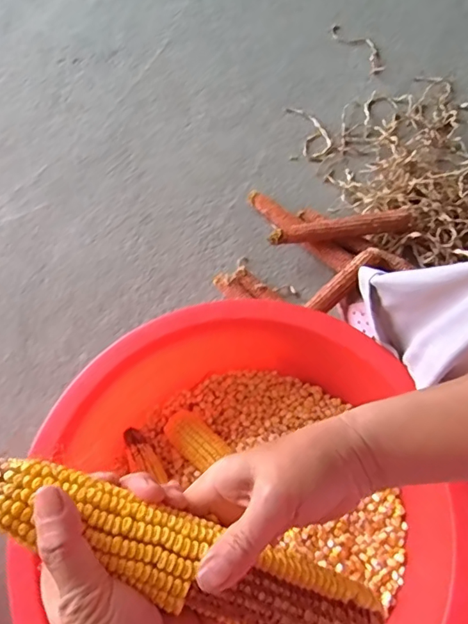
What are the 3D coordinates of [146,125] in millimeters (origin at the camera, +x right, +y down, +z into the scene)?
(-175, -377, 1003)

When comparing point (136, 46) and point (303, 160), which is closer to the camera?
point (303, 160)

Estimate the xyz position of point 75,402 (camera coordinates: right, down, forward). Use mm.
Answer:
(-206, 118, 661)

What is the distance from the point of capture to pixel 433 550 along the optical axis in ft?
2.104

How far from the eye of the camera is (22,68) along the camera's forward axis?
105.0 cm

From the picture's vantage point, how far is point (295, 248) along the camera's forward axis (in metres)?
0.876

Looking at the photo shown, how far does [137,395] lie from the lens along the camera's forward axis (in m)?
0.737

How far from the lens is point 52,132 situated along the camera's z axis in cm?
100.8

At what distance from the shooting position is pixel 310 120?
0.969 meters

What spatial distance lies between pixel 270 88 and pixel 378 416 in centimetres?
88.3

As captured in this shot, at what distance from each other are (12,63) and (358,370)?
37.78 inches

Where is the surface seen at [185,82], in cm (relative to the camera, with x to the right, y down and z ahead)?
(-10.0, -48.0, 103.7)

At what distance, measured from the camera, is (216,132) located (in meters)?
0.976

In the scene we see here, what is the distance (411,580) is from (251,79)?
36.56 inches

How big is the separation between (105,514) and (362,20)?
1169 millimetres

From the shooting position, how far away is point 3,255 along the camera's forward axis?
911mm

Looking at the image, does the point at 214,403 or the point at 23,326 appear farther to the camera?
the point at 23,326

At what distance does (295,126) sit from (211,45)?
29.2cm

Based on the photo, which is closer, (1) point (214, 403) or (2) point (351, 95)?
(1) point (214, 403)

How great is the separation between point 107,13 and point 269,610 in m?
1.312

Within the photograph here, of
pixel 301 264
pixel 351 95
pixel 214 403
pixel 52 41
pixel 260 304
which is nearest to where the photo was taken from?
pixel 260 304

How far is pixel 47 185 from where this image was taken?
962 millimetres

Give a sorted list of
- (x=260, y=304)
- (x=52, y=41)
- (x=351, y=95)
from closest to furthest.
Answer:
(x=260, y=304) < (x=351, y=95) < (x=52, y=41)
